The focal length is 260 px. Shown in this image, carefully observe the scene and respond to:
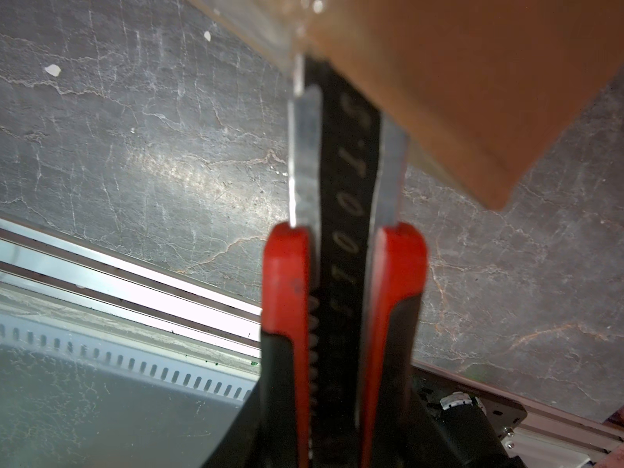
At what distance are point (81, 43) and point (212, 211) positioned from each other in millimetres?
124

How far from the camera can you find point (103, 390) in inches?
11.50

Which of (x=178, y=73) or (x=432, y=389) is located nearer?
(x=178, y=73)

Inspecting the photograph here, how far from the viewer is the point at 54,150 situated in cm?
19.8

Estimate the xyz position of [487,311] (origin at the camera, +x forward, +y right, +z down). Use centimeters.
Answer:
(27.0, 18.6, 7.6)

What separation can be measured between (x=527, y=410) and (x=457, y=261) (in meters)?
0.261

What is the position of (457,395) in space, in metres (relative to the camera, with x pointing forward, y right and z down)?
(0.282, 0.159, 0.164)

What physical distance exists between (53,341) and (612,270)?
55.3 cm

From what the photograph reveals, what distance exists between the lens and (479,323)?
0.906 ft

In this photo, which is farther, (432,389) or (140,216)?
(432,389)

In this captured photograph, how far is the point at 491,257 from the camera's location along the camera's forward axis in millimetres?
243

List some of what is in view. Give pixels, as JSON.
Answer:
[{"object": "red-and-black utility knife", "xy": [346, 284]}]

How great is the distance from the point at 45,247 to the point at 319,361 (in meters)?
0.276

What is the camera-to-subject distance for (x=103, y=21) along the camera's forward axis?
0.168 m

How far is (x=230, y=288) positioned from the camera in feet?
0.817

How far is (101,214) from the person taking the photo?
0.218m

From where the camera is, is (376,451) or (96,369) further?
(96,369)

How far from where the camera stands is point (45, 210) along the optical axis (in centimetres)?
21.6
